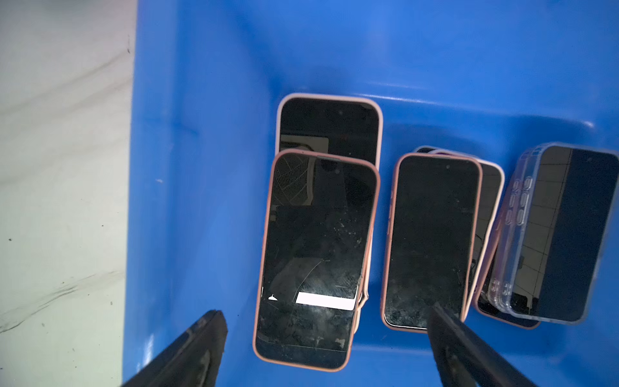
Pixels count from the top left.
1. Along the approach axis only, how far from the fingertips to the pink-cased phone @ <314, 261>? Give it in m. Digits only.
0.052
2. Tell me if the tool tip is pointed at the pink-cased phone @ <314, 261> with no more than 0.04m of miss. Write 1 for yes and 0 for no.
1
